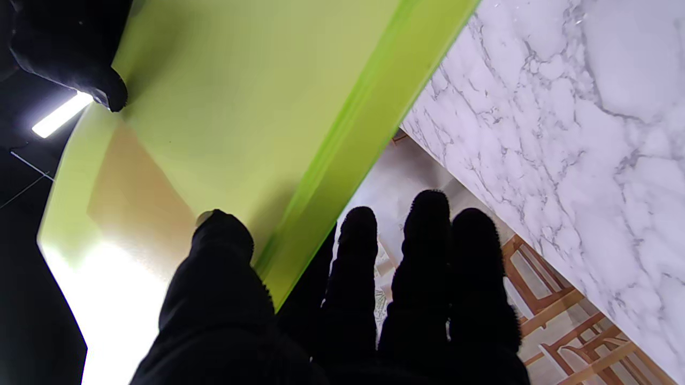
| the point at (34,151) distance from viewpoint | 2522mm |
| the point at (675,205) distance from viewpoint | 179mm |
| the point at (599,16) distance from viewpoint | 161mm |
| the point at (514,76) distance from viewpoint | 250mm |
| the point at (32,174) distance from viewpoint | 2552mm |
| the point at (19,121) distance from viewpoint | 2560mm |
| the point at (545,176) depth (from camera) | 287mm |
